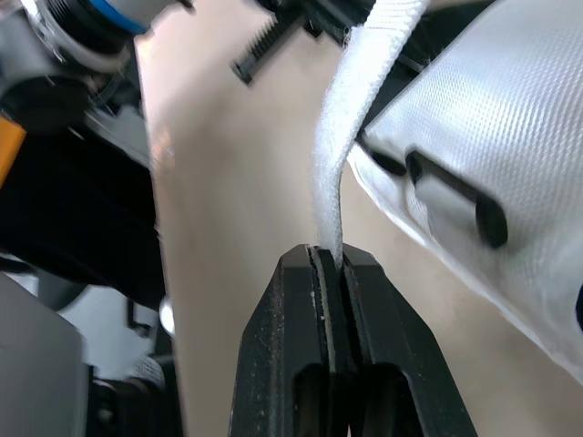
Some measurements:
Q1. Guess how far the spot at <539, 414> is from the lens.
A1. 10.0 centimeters

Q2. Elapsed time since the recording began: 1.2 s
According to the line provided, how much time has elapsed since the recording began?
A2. 1.2 seconds

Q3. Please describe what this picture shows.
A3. A dark gripper holds a soft white strip above a beige tabletop, with a pale mesh item to the right and blurred robotic equipment to the left.

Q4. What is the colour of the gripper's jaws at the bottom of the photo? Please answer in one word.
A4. Black

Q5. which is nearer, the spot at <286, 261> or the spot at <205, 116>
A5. The spot at <286, 261>

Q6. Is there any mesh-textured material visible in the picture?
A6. Yes, there is mesh-textured material on the right side of the picture.

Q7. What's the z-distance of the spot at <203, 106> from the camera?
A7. 29.7 centimeters

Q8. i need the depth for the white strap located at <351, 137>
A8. 7.4 centimeters

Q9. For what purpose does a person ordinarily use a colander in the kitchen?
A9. A colander is ordinarily used to drain water from foods such as pasta or washed vegetables.

